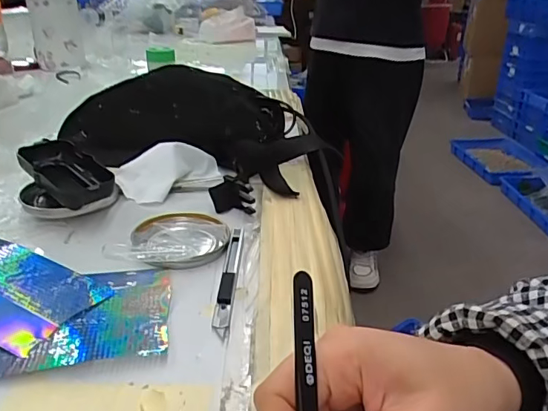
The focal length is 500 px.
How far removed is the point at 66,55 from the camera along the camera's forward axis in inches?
42.05

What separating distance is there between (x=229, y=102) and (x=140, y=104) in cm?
12.6

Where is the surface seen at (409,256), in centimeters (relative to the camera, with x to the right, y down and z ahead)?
(49.4, 18.5, 181.7)

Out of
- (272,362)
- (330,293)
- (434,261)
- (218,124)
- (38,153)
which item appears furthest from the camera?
(434,261)

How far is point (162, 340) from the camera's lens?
12.01 inches

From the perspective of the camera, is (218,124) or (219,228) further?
(218,124)

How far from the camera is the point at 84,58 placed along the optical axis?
43.29 inches

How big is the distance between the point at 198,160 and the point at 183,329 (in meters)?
0.264

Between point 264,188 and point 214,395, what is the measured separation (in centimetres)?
27.9

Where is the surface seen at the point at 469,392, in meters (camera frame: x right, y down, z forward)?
(0.081, 0.078, 0.207)

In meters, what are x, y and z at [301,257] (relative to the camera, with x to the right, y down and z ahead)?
(0.021, 0.041, 0.390)

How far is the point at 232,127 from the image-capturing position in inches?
23.44

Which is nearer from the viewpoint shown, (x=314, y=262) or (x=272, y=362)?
(x=272, y=362)

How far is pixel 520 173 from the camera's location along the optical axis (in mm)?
2658

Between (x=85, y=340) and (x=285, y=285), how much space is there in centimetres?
13.9

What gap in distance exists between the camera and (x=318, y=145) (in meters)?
0.524

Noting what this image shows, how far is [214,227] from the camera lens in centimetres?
43.6

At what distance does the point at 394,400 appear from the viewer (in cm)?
20.6

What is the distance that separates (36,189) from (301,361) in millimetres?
354

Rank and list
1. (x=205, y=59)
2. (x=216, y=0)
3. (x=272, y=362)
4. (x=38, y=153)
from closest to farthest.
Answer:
(x=272, y=362)
(x=38, y=153)
(x=205, y=59)
(x=216, y=0)

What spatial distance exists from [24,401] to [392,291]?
5.157 ft

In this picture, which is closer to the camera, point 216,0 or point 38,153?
point 38,153

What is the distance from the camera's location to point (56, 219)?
0.439 m
